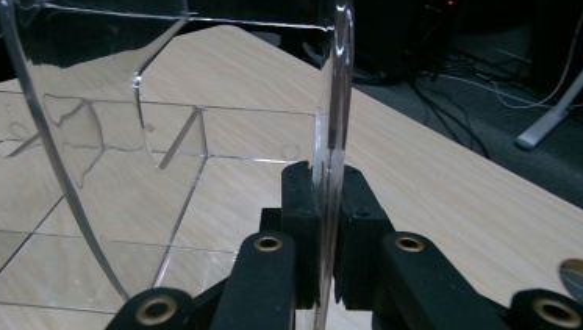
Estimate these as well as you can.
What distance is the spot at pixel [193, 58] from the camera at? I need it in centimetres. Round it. 46 cm.
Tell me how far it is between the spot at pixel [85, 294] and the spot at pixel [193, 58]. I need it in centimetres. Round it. 33 cm.
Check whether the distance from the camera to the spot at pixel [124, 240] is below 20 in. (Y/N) Y.
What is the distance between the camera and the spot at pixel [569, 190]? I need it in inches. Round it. 51 in.
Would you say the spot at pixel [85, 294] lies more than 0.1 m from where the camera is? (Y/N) Y.
